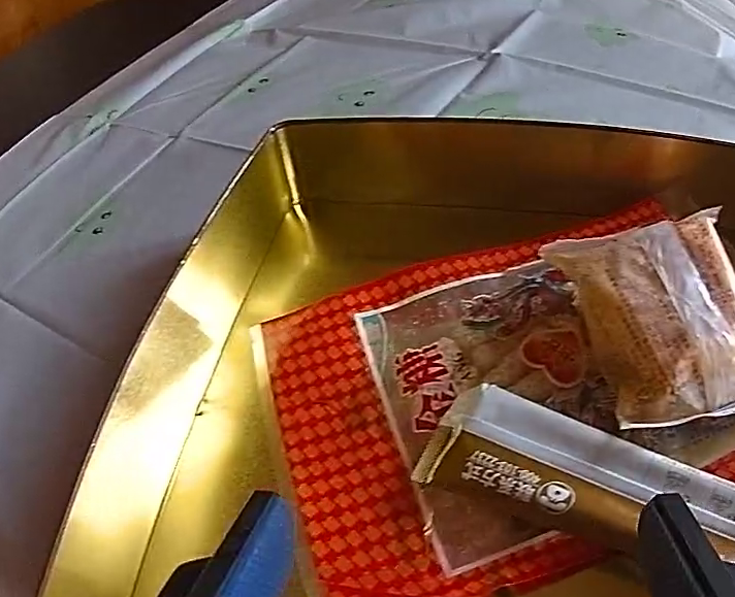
1. What's the depth to the point at (258,515)?
0.108 metres.
2. What's the range from the camera to the point at (514,176)?
0.299 metres.
3. Give the range difference of the point at (176,96) relative to the point at (36,287).
0.134 metres.
4. Judging from the image, how far is the point at (488,464) from the point at (176,96)?
0.391 metres.
5. How far away from the viewer does the point at (488,464) sit?
0.198 metres.
6. Quick sanity check: the point at (479,484) more than 0.088 metres out from the camera? (yes/no)
Yes.
7. Find the distance between the point at (209,136) and the point at (514,176).
0.218 metres.
